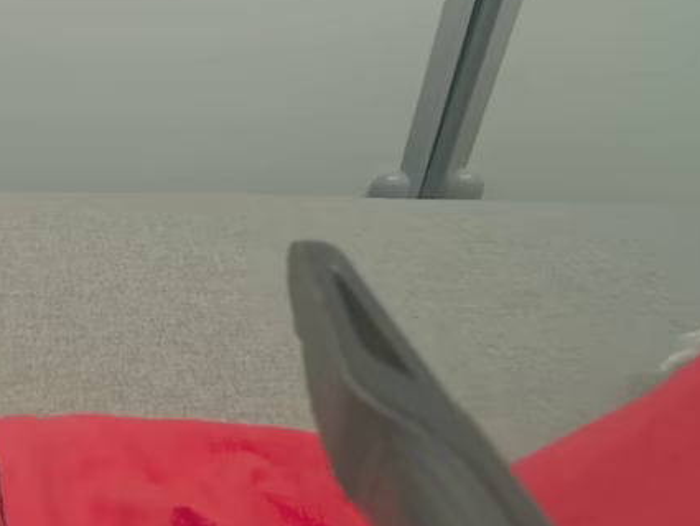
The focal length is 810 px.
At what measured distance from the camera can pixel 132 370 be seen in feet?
0.98

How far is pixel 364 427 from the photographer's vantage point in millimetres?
83

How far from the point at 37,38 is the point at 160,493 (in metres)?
0.49

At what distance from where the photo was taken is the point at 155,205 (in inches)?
16.81

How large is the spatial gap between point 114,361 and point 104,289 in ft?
0.17

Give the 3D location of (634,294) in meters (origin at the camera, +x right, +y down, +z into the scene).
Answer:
(0.129, 0.014, 0.425)

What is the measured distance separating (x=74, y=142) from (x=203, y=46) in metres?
0.14

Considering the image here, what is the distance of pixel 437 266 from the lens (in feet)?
1.36

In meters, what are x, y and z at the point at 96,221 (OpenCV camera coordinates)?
(-0.128, -0.020, 0.397)

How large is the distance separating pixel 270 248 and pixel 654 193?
628mm

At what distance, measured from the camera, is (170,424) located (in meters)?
0.27

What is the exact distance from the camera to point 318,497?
0.25 metres

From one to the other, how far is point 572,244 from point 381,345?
392mm

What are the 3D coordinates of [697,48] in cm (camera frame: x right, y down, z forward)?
(31.3, -20.0, 83.3)

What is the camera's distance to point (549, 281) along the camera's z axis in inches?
16.55

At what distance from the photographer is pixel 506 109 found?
0.81 m

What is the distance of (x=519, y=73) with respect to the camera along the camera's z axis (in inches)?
31.26
